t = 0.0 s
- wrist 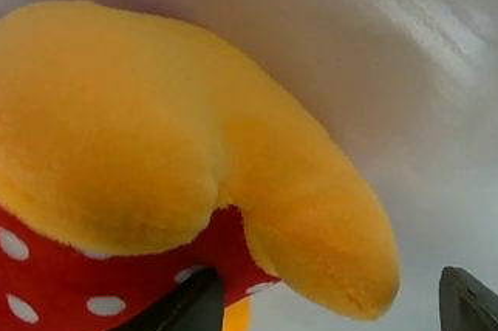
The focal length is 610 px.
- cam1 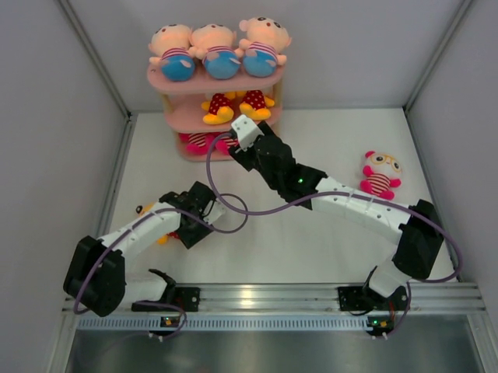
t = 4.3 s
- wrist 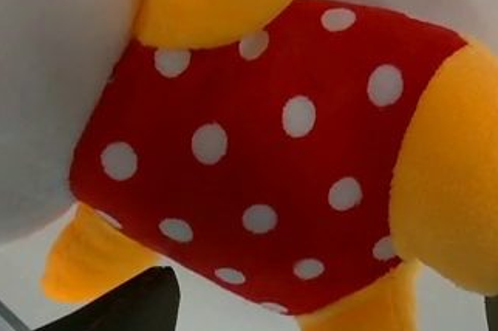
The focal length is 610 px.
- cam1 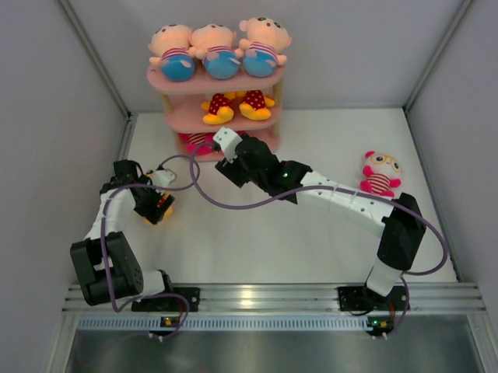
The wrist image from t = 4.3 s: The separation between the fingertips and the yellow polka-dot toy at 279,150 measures 0.047 m.
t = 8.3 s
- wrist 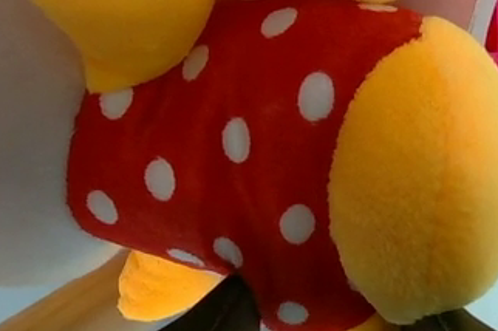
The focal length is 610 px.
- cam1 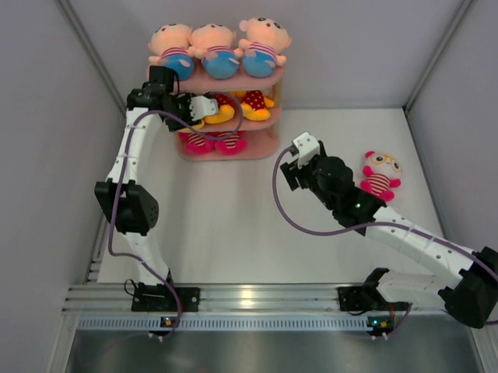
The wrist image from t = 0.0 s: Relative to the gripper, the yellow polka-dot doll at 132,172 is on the left.
